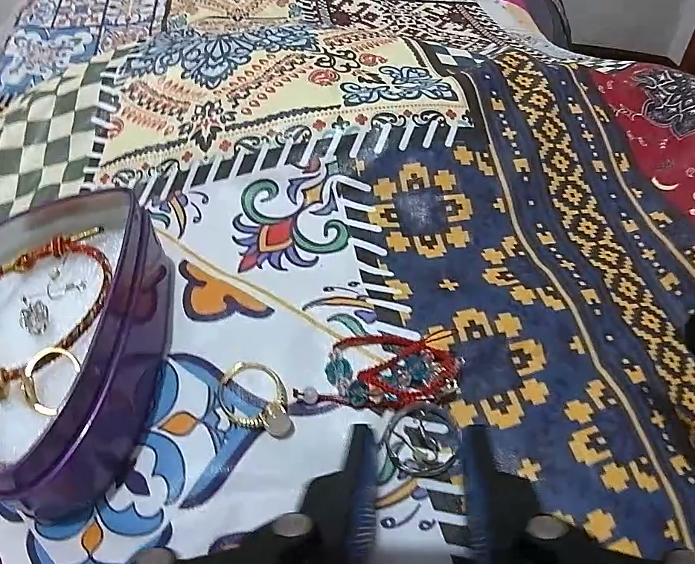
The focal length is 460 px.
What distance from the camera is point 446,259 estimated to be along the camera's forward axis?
0.553ft

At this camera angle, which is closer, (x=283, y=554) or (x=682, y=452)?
(x=283, y=554)

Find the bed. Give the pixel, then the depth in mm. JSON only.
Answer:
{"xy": [570, 264], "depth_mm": 167}

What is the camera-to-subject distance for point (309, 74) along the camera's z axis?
7.96 inches

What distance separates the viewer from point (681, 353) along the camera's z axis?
14.1 centimetres

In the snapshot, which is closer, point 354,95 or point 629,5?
point 354,95

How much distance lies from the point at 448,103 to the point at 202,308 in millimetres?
134

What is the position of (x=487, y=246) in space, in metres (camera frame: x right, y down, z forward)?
(0.055, -0.015, 0.175)

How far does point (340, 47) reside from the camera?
8.82 inches

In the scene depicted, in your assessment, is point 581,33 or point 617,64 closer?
point 617,64

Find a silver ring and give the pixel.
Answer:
(420, 435)

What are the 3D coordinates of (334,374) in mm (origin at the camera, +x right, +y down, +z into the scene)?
(-4, 27, 134)

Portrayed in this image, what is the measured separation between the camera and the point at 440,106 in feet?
0.622

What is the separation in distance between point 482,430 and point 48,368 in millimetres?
124

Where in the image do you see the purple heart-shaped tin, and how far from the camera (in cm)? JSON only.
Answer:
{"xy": [48, 359], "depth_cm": 11.1}

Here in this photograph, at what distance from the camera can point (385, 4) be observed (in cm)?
49.1

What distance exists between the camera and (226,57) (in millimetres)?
213

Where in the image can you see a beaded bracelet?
[5,376]

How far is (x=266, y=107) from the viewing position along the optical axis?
189 mm

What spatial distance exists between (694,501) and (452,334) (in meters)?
0.098
